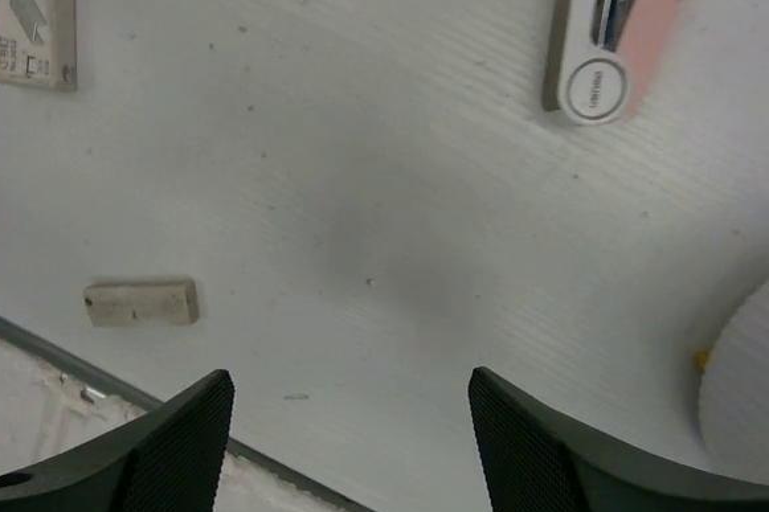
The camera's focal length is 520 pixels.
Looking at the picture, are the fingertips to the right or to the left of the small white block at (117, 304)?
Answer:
right
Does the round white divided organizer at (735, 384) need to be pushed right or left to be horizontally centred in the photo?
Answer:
left
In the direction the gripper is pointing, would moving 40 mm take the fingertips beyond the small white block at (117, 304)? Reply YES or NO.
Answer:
NO
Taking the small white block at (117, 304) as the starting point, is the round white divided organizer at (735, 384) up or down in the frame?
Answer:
down
